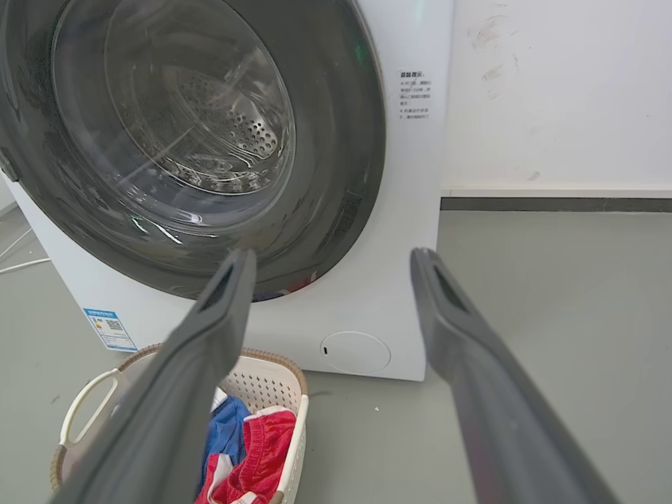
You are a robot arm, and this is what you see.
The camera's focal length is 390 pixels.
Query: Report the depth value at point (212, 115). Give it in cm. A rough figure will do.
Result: 48
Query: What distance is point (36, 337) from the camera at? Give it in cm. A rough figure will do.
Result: 86
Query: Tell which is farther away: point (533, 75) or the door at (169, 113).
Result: point (533, 75)
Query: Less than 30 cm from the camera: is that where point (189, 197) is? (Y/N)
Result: N
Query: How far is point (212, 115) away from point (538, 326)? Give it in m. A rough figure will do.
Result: 0.70
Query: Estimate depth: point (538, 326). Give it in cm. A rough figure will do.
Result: 78
